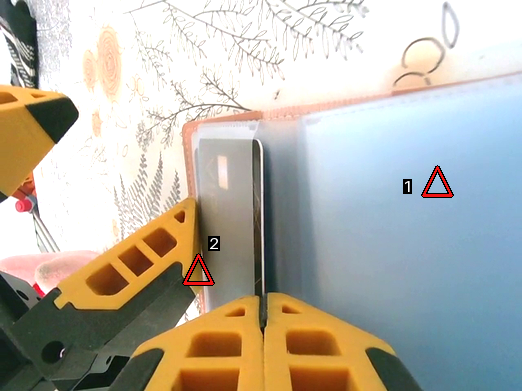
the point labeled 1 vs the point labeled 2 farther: the point labeled 2
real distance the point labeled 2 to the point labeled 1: 94 millimeters
